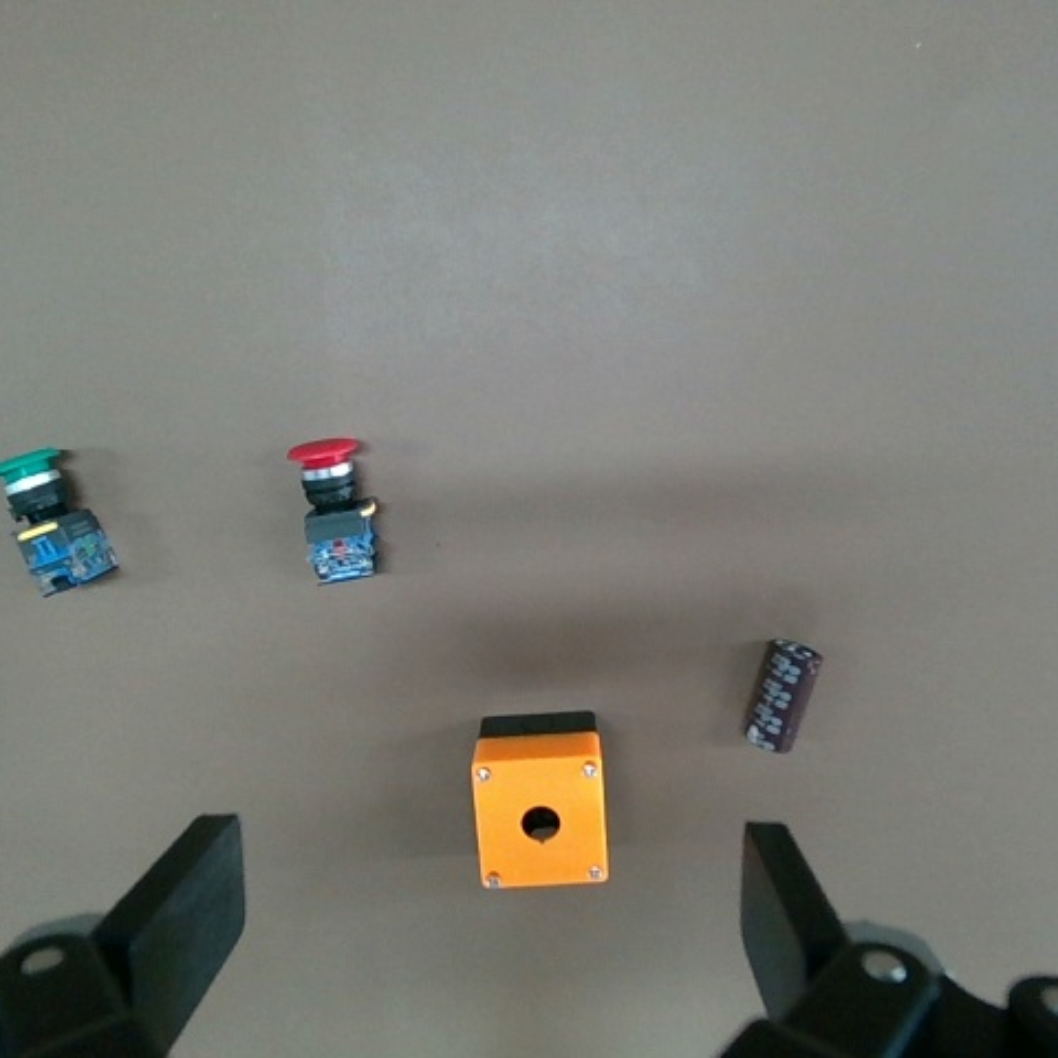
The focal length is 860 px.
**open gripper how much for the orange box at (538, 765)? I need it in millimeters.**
71

